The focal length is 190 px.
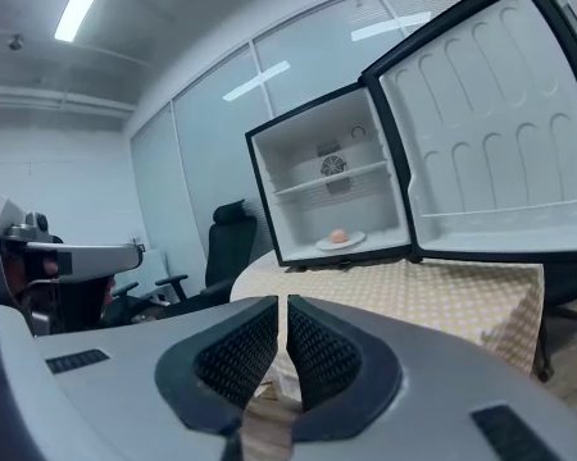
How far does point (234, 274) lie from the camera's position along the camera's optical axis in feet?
4.27

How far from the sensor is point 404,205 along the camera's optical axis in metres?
0.40

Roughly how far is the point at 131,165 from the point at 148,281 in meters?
1.65

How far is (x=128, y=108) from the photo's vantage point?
1874mm

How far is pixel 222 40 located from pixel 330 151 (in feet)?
5.71

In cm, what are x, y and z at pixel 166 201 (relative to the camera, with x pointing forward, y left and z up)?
(196.1, 139.1, 29.8)

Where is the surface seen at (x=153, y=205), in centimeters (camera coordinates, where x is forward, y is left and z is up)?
(210.1, 168.2, 27.1)

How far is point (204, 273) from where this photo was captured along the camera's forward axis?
1917 mm

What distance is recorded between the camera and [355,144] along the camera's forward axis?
2.038ft

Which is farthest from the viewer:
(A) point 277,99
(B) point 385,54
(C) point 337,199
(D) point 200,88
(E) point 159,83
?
(E) point 159,83

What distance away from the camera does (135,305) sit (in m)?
1.21

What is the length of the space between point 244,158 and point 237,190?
26.6cm

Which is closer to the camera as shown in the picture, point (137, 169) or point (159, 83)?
point (159, 83)

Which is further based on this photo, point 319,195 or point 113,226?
point 113,226

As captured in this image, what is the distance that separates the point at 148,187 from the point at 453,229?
2792mm

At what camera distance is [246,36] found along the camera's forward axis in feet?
3.75

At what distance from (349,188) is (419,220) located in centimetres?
35.7

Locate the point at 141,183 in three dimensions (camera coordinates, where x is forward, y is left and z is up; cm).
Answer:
(214.1, 194.9, 57.0)

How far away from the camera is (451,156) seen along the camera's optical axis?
11.06 inches

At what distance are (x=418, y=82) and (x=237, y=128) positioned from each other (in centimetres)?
140.9

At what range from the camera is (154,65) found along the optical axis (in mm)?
1627

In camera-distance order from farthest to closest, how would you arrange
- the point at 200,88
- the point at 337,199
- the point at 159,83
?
the point at 159,83
the point at 200,88
the point at 337,199

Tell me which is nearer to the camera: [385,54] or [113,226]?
[385,54]
